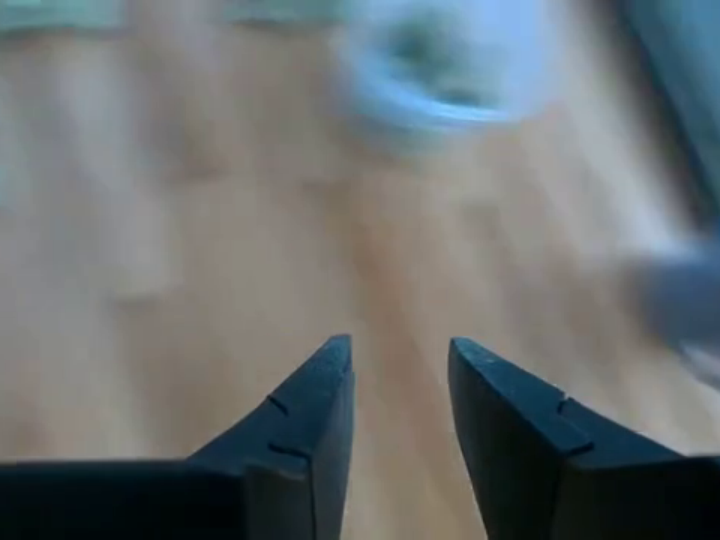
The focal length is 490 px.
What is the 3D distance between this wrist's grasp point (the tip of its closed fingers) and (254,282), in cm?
18.3

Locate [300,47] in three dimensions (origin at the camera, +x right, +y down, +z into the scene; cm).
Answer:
(-3.8, -14.2, 31.0)

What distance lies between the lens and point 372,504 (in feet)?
0.89

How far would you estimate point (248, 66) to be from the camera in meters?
0.30

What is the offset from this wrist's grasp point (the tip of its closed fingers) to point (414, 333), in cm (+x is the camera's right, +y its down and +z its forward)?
(2.2, 2.0, 18.7)

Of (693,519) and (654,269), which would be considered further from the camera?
(654,269)

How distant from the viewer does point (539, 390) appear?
0.258ft

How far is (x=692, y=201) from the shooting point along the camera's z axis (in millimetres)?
369

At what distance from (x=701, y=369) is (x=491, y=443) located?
0.30 meters

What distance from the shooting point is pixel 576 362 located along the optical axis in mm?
321

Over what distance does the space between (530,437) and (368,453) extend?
227 mm

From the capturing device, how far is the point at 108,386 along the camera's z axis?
0.25m

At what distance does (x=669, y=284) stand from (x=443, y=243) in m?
0.15

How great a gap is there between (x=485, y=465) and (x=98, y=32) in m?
0.31

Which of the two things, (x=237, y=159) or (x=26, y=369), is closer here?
(x=26, y=369)

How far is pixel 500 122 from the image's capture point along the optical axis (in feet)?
1.11

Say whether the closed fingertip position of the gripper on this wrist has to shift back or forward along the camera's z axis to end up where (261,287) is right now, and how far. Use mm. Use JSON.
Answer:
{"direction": "forward", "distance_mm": 169}

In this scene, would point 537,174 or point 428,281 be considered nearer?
point 428,281

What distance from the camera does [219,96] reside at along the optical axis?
0.954ft

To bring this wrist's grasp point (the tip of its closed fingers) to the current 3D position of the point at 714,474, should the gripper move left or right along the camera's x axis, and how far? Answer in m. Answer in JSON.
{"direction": "right", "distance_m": 0.016}

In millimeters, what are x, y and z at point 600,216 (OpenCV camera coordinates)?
(172, -38, 347)

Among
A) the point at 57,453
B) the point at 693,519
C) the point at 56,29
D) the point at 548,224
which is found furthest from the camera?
the point at 548,224

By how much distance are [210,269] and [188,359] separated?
0.165 ft

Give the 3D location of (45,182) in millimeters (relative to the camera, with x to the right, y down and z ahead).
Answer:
(-167, -47, 258)

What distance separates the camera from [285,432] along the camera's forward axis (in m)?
0.07

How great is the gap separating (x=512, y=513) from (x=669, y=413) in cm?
32.8

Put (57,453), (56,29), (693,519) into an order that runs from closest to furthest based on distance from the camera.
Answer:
1. (693,519)
2. (57,453)
3. (56,29)
